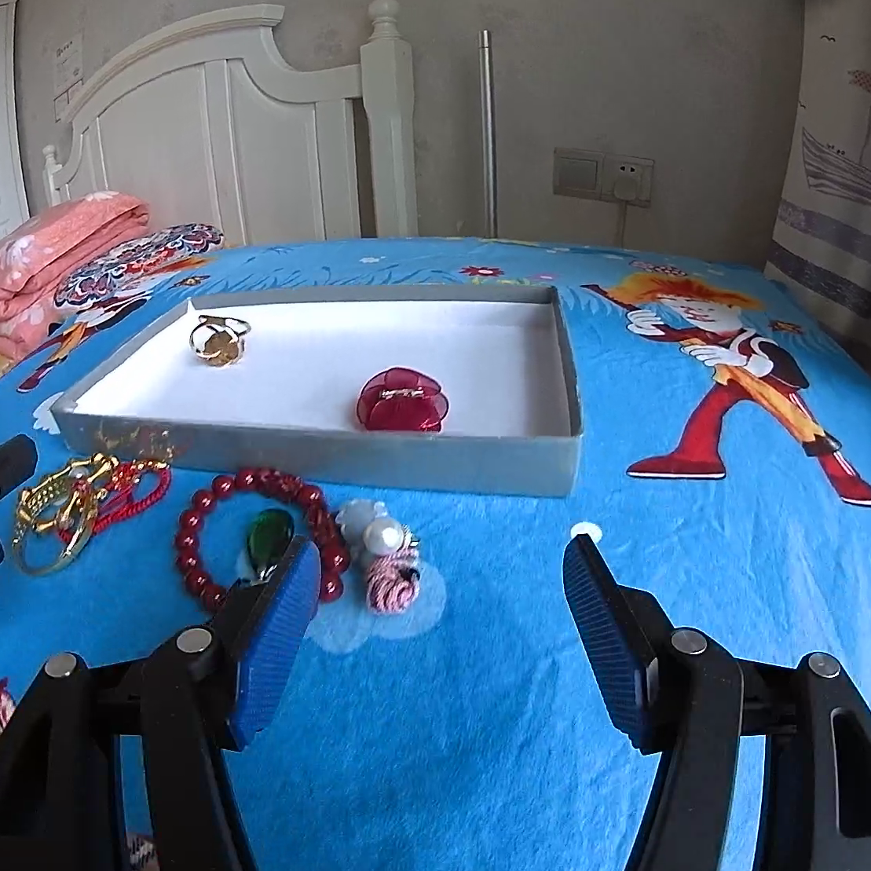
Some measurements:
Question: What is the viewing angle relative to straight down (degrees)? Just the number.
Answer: 53

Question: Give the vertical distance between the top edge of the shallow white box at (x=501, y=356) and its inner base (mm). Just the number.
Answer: 28

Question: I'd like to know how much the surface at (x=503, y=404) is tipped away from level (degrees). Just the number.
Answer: 2

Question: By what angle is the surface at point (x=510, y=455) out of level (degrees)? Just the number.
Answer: 88

